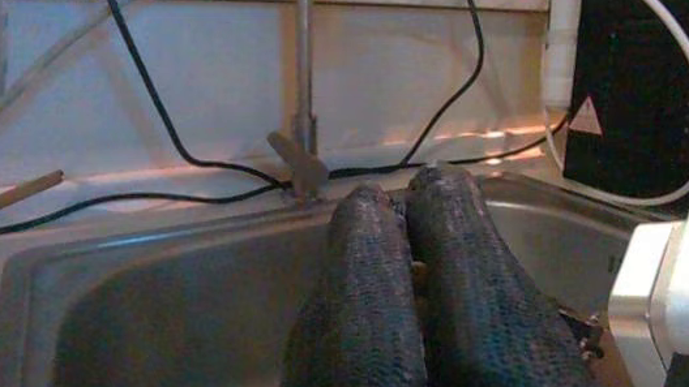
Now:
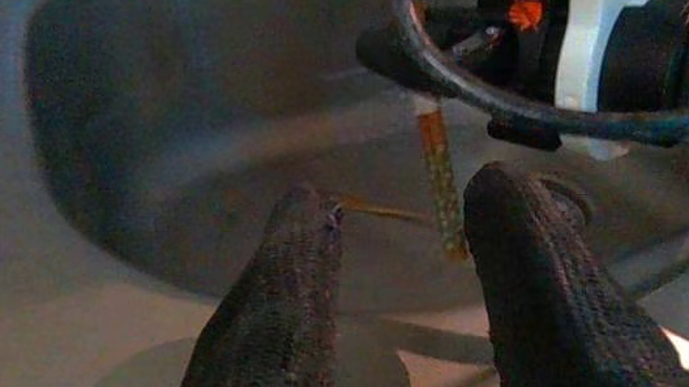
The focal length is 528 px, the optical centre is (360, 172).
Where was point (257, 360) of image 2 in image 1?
on the gripper
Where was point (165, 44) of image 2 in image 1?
[171, 316]
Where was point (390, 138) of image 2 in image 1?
hidden
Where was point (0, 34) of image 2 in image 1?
[38, 344]
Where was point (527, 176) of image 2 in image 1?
on the gripper
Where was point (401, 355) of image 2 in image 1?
out of view
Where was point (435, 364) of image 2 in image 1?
out of view
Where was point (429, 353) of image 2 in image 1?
out of view
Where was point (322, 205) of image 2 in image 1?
on the gripper
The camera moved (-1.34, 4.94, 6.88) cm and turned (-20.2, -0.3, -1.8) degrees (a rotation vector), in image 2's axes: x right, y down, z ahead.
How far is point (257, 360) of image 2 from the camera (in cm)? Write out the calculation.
Same point in image 1: it moves with the camera, so can't triangulate
Estimated depth ≈ 6.2 cm
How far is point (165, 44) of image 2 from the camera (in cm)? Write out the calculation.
Same point in image 1: (171, 316)
Lens distortion: small
With the camera's turn undone = (171, 316) rotated by (20.2, 0.3, 1.8) degrees = (178, 121)
Disparity in y = 121 - 44 = 77 px
Pixels from centre = 121 - 172 = -51 px
Depth = (focal length · move down - pixels from centre · move ahead) / disparity = (528 · 4.94 - (-51) · 6.88) / 77 = (2608.32 - (-350.88)) / 77 = 2959.2 / 77 = 38.4 cm
